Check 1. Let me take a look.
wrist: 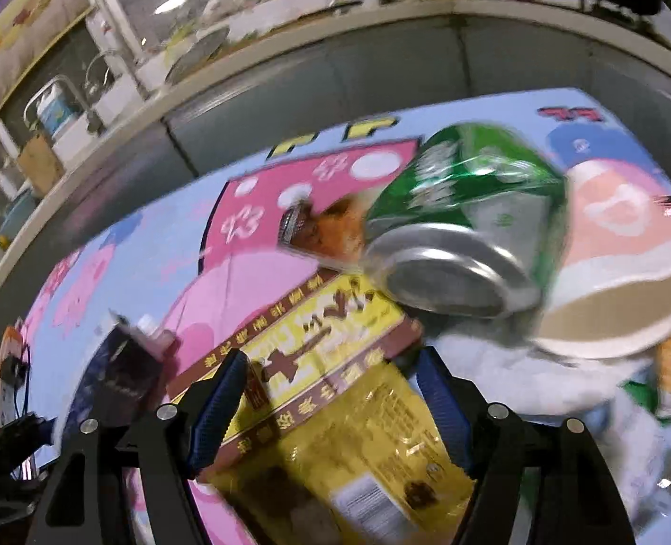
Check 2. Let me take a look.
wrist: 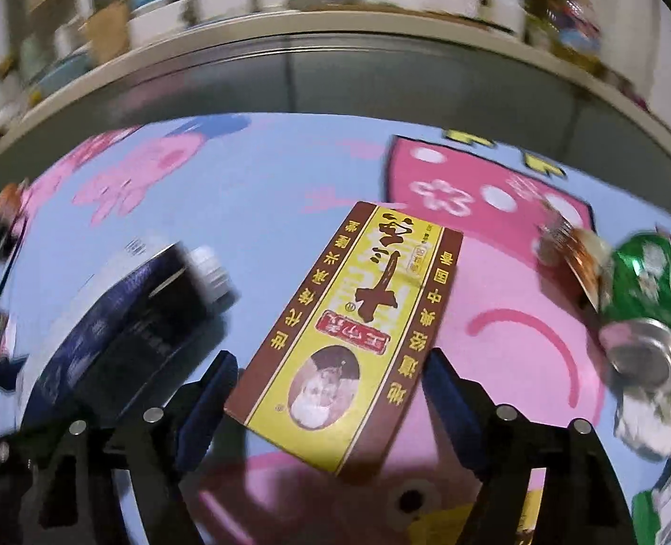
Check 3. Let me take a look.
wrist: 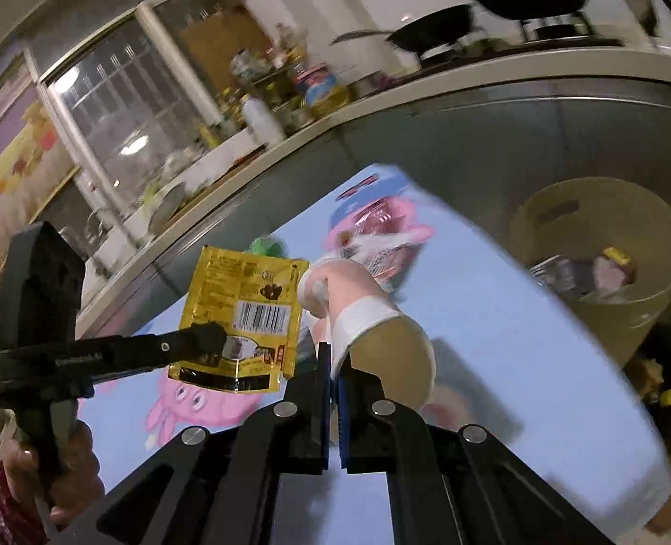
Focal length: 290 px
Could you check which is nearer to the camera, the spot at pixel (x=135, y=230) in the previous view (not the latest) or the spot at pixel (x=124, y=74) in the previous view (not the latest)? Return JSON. {"value": "spot at pixel (x=135, y=230) in the previous view (not the latest)"}
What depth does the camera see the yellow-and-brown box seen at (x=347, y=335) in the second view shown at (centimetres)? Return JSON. {"value_cm": 11.0}
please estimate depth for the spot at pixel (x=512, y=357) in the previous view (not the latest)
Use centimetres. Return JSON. {"value_cm": 12.1}
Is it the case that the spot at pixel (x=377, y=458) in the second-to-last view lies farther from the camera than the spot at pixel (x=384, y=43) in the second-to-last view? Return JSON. {"value": false}
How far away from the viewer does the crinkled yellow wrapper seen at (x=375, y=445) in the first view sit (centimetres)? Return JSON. {"value_cm": 9.6}
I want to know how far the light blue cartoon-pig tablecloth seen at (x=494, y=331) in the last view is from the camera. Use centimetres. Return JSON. {"value_cm": 17.4}
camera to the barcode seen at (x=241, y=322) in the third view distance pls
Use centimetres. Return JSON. {"value_cm": 17.3}
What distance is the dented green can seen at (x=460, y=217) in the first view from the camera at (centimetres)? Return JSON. {"value_cm": 8.5}
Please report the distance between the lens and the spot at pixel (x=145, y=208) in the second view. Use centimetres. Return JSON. {"value_cm": 20.5}
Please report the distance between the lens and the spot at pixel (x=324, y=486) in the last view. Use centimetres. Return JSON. {"value_cm": 15.4}
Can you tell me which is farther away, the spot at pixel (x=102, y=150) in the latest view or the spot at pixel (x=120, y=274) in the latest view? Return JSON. {"value": "spot at pixel (x=102, y=150) in the latest view"}
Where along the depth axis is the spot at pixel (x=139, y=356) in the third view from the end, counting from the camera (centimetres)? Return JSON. {"value_cm": 13.9}
